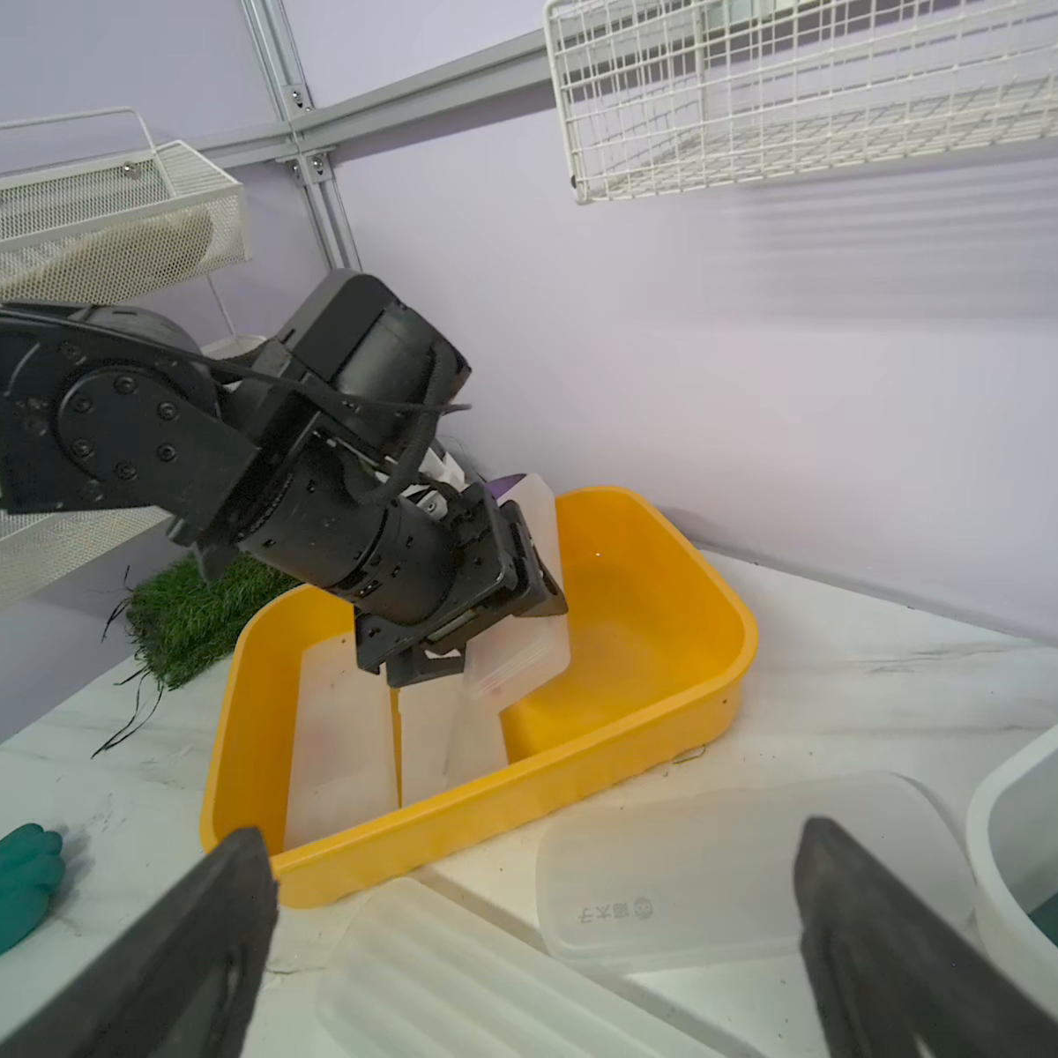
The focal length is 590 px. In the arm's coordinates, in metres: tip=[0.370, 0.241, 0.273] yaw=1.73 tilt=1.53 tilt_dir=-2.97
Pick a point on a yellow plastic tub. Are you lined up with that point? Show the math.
Yellow plastic tub: pixel (696, 585)
Going straight down, the gripper lands: below the image
Offset right in the image ≈ 0.093 m
Offset up in the image ≈ 0.303 m
Image right, in the arm's axes = (cos(yaw), sin(yaw)) = (cos(1.73), sin(1.73)) = (-0.159, 0.987)
Image up, in the arm's axes = (-sin(yaw), cos(yaw)) = (-0.987, -0.159)
Move = offset right × image right + offset up × image up = 0.093 × (-0.159, 0.987) + 0.303 × (-0.987, -0.159) = (-0.314, 0.044) m
Target = tip + move = (0.370, 0.241) + (-0.314, 0.044) = (0.056, 0.285) m
Distance to move = √((-0.314)² + 0.044²) = 0.317 m
Lined up (within 0.02 m)? 0.317 ≥ 0.02, so no
